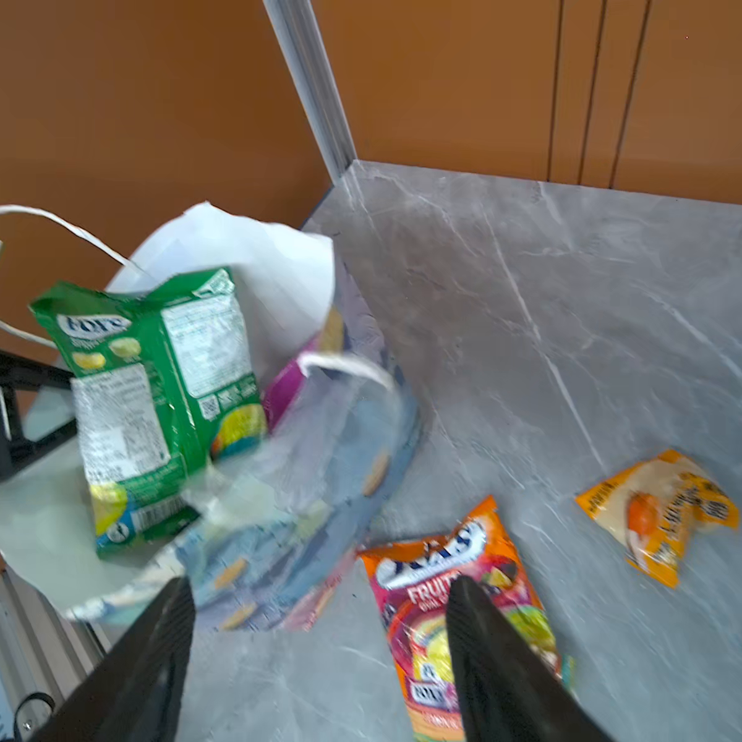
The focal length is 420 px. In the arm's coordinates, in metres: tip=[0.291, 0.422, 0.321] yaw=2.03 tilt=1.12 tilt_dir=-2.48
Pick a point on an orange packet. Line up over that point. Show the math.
Orange packet: pixel (664, 498)
Going straight down, the gripper lands at: (466, 656)
Offset right in the image ≈ 0.160 m
Offset up in the image ≈ 0.088 m
Image right, in the arm's axes = (cos(yaw), sin(yaw)) = (cos(2.03), sin(2.03)) = (-0.443, 0.896)
Image up, in the arm's axes = (-sin(yaw), cos(yaw)) = (-0.896, -0.443)
Move = offset right * image right + offset up * image up = 0.160 * (-0.443, 0.896) + 0.088 * (-0.896, -0.443) = (-0.150, 0.104) m
Target = tip + move = (0.291, 0.422) + (-0.150, 0.104) = (0.141, 0.526) m
Length of the move = sqrt((-0.150)^2 + 0.104^2) = 0.183 m
Lined up before the move (within 0.02 m)? 0.183 >= 0.02, so no
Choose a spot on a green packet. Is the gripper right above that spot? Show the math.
Green packet: pixel (157, 351)
Going straight down, the gripper lands at: (466, 656)
Offset right in the image ≈ -0.120 m
Offset up in the image ≈ 0.129 m
Image right, in the arm's axes = (cos(yaw), sin(yaw)) = (cos(2.03), sin(2.03)) = (-0.443, 0.896)
Image up, in the arm's axes = (-sin(yaw), cos(yaw)) = (-0.896, -0.443)
Move = offset right * image right + offset up * image up = -0.120 * (-0.443, 0.896) + 0.129 * (-0.896, -0.443) = (-0.062, -0.165) m
Target = tip + move = (0.291, 0.422) + (-0.062, -0.165) = (0.229, 0.257) m
Length of the move = sqrt((-0.062)^2 + (-0.165)^2) = 0.176 m
Lined up (within 0.02 m)? 0.176 >= 0.02, so no
